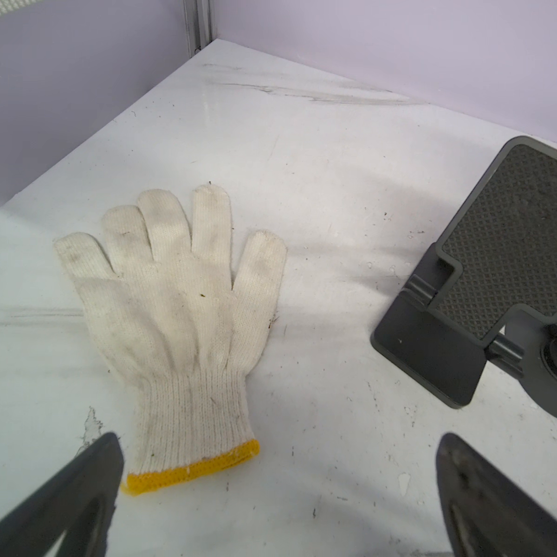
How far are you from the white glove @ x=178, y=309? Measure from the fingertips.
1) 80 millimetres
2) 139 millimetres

2

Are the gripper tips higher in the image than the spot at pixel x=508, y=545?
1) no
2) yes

2

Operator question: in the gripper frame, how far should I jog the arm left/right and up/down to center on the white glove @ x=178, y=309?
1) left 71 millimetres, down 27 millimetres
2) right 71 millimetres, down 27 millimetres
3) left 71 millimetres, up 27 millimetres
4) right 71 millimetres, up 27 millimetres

1

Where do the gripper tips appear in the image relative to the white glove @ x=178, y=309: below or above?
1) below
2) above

1

